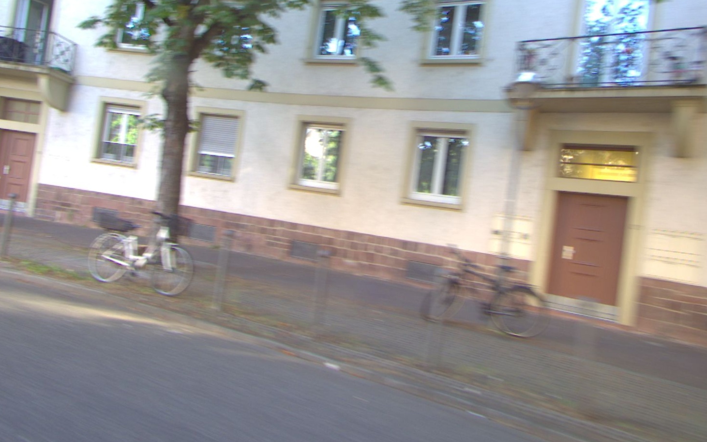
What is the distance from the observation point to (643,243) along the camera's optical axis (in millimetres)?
8157

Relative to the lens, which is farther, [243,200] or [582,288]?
[243,200]

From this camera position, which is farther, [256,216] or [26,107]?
[26,107]

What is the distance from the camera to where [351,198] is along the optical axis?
36.6 feet

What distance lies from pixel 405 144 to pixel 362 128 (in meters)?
1.17

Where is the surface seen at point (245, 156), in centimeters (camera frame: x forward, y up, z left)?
(1237, 159, 275)

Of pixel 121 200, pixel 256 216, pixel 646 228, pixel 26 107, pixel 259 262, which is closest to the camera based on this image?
pixel 646 228

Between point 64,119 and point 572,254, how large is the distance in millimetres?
13653

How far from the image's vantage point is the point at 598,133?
8663mm

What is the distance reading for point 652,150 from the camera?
8.16 meters

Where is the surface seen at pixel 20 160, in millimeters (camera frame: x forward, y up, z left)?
(14267, 1697, 9601)

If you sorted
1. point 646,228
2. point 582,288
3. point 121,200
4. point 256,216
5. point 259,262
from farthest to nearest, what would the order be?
point 121,200 > point 256,216 > point 259,262 > point 582,288 > point 646,228

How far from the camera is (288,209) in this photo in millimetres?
11844

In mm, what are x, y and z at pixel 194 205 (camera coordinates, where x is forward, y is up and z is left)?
(12768, 413, 4158)

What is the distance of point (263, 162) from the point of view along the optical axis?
39.9 ft

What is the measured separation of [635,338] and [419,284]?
4147 millimetres

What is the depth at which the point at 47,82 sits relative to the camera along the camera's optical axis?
1307 cm

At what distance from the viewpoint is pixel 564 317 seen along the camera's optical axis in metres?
8.75

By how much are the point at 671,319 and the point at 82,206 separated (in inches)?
557

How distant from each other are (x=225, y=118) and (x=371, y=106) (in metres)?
4.17

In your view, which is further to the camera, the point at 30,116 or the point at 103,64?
the point at 30,116

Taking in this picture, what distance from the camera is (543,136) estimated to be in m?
9.21

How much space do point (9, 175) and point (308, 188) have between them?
30.4ft
